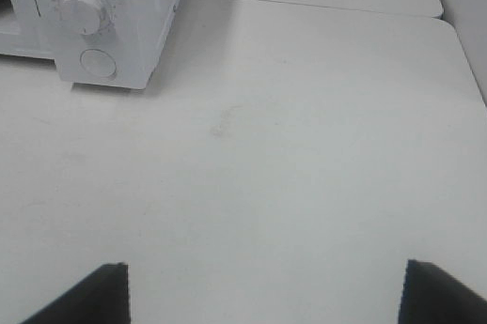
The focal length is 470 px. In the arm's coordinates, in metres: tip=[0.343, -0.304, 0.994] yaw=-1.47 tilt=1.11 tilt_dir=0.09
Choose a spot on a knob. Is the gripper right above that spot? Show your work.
Knob: at (85, 9)
Going straight down, the gripper lands: below the picture
Gap right in the picture ~ -0.151 m
Gap up in the picture ~ 0.332 m
Picture right, in the arm's axes = (cos(yaw), sin(yaw)) = (cos(-1.47), sin(-1.47)) = (0.101, -0.995)
Picture up, in the arm's axes = (-sin(yaw), cos(yaw)) = (0.995, 0.101)
Move = gap right * picture right + gap up * picture up = -0.151 * (0.101, -0.995) + 0.332 * (0.995, 0.101) = (0.315, 0.184) m
New position = tip + move = (0.343, -0.304) + (0.315, 0.184) = (0.658, -0.120) m
Distance to move = sqrt(0.315**2 + 0.184**2) = 0.365 m
Lined up (within 0.02 m)? 0.365 >= 0.02, so no
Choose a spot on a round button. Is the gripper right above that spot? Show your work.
Round button: at (99, 63)
Going straight down, the gripper lands: below the picture
Gap right in the picture ~ -0.158 m
Gap up in the picture ~ 0.349 m
Picture right, in the arm's axes = (cos(yaw), sin(yaw)) = (cos(-1.47), sin(-1.47)) = (0.101, -0.995)
Picture up, in the arm's axes = (-sin(yaw), cos(yaw)) = (0.995, 0.101)
Move = gap right * picture right + gap up * picture up = -0.158 * (0.101, -0.995) + 0.349 * (0.995, 0.101) = (0.331, 0.192) m
New position = tip + move = (0.343, -0.304) + (0.331, 0.192) = (0.674, -0.112) m
Distance to move = sqrt(0.331**2 + 0.192**2) = 0.383 m
Lined up (within 0.02 m)? 0.383 >= 0.02, so no
